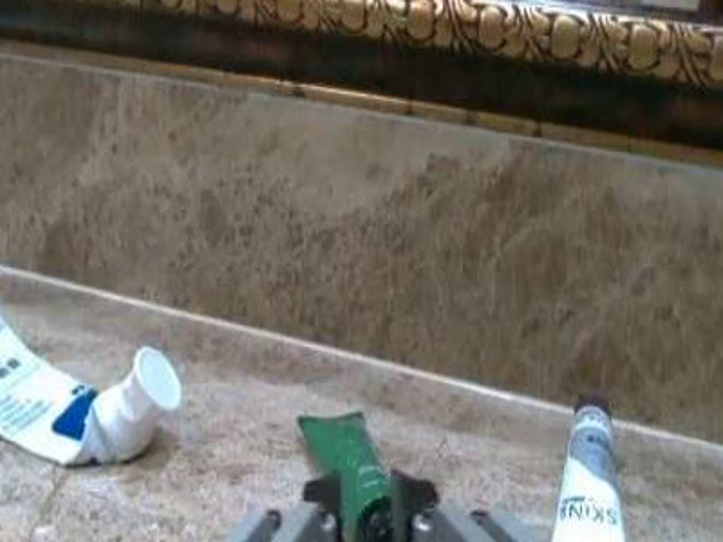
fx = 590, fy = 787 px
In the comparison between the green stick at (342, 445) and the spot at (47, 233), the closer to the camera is the green stick at (342, 445).
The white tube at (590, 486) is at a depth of 28 cm.
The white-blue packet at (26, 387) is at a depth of 31 cm.
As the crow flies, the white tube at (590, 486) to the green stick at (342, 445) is 12 cm.
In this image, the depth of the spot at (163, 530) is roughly 25 cm.
